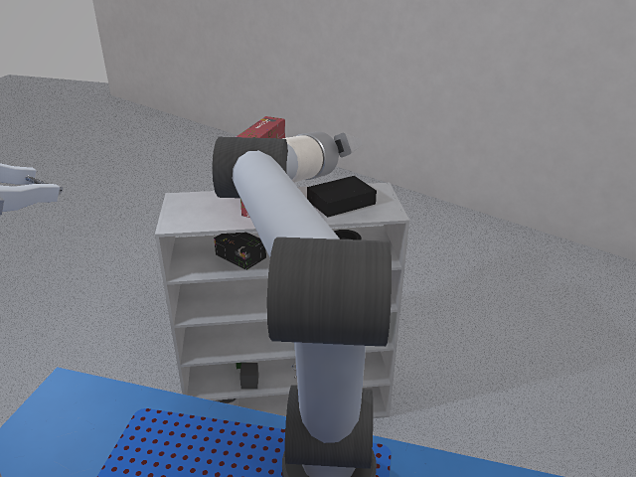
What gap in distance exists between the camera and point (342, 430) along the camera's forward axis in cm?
56.8

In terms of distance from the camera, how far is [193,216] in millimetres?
1525

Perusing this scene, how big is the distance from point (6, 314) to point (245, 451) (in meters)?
2.082

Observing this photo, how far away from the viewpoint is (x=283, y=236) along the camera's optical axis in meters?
0.500

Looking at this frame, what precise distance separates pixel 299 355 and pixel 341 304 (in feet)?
0.335

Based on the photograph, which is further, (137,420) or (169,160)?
(169,160)

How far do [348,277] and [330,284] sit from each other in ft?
0.047

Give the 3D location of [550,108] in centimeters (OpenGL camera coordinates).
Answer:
(113.1, 63.2, -271.0)

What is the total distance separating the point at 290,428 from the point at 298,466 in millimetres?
89

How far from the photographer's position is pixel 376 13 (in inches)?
121.41

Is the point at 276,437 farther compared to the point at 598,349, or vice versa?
the point at 598,349

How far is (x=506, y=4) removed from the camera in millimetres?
2640

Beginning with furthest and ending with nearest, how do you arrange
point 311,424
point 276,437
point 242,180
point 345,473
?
point 276,437, point 242,180, point 345,473, point 311,424

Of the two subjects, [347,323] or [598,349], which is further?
[598,349]

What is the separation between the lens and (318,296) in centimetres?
41.3

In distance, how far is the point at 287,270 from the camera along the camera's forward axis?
0.418 meters

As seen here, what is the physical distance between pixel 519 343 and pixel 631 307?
0.611 meters

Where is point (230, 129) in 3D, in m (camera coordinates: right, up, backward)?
(-0.672, 0.832, -4.249)

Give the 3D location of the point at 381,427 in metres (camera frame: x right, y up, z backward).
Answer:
(0.212, -0.637, -1.871)

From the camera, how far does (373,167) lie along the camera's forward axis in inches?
139.20

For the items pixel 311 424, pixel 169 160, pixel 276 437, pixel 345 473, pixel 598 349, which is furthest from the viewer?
pixel 169 160

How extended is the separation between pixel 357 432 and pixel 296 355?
13.7 cm

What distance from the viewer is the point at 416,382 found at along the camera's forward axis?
80.74 inches
